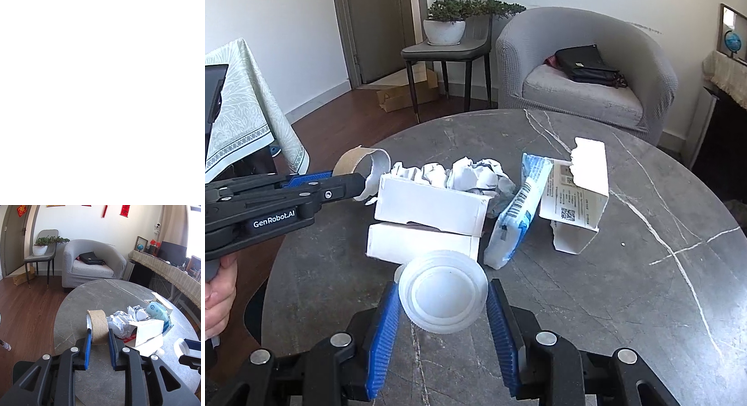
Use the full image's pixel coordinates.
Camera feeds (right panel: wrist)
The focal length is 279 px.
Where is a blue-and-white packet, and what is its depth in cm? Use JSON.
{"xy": [516, 217], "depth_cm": 15.1}
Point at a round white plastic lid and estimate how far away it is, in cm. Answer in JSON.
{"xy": [444, 292], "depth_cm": 11.5}
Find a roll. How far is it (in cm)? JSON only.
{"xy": [358, 160], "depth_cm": 21.4}
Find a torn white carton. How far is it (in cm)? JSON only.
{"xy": [579, 199], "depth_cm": 18.9}
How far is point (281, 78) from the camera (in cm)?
162.8
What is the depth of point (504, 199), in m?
0.200
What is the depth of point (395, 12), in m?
2.158
